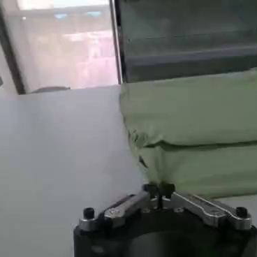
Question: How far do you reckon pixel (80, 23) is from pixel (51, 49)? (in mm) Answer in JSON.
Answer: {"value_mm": 256}

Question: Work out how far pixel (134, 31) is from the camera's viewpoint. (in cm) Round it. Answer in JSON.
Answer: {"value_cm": 130}

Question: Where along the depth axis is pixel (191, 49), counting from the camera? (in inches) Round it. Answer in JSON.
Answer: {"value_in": 40}

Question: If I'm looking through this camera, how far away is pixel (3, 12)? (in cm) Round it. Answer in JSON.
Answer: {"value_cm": 143}

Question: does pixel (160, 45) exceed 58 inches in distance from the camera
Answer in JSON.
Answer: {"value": false}

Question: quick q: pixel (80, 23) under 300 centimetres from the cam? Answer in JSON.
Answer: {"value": true}

